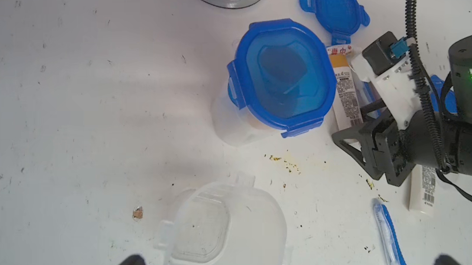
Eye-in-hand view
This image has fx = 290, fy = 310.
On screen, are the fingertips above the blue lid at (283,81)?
No.
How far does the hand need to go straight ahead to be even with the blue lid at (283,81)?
15 cm.
